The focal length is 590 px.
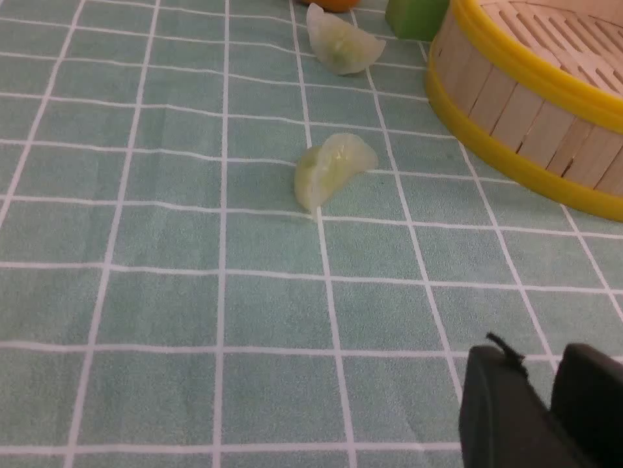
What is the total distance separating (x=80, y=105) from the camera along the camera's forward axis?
1.058 ft

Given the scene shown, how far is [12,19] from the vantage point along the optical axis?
14.56 inches

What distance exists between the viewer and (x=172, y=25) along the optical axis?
0.40 metres

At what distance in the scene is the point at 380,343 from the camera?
253mm

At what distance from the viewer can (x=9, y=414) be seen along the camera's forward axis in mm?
199

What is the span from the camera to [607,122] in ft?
0.99

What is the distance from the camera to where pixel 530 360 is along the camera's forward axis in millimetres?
262

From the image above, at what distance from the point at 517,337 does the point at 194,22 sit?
0.978 feet

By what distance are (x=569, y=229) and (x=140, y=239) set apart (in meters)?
0.23

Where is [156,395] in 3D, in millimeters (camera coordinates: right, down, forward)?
(-57, 59, 215)

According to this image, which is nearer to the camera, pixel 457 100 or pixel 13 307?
pixel 13 307

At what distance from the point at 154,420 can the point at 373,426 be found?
8.2cm

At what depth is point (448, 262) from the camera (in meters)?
0.30

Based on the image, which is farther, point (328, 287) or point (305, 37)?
point (305, 37)

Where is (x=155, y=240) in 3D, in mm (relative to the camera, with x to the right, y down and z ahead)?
(-71, 3, 265)

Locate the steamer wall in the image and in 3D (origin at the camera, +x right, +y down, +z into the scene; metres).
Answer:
[536,122], at (0.123, -0.061, 0.327)

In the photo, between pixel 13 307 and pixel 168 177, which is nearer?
pixel 13 307

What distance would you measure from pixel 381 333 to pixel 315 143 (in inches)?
5.15
